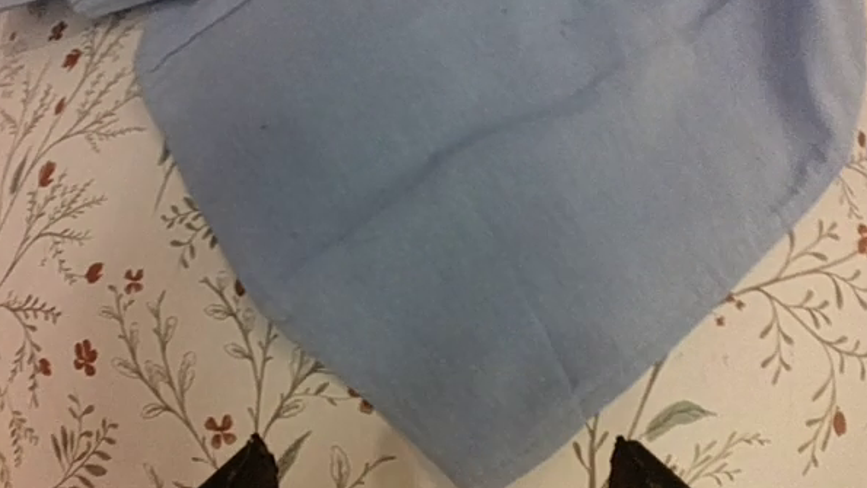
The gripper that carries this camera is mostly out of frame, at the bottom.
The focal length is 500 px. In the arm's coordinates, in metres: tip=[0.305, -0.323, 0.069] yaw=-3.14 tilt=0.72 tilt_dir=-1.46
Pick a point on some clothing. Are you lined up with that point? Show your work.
Clothing: pixel (490, 158)
Where the gripper would land if lowered vertically: (462, 426)
Offset right in the image ≈ 0.011 m
Offset up in the image ≈ 0.094 m
Image right, in the arm's axes = (cos(yaw), sin(yaw)) = (cos(-3.14), sin(-3.14)) = (-1.000, -0.002)
Image up, in the arm's axes = (-sin(yaw), cos(yaw)) = (0.002, -1.000)
Move = offset right × image right + offset up × image up = 0.011 × (-1.000, -0.002) + 0.094 × (0.002, -1.000) = (-0.011, -0.094) m
Target = tip + move = (0.305, -0.323) + (-0.011, -0.094) = (0.294, -0.417) m
Distance to move = √((-0.011)² + (-0.094)²) = 0.095 m
Lined up (within 0.02 m)? 0.095 ≥ 0.02, so no
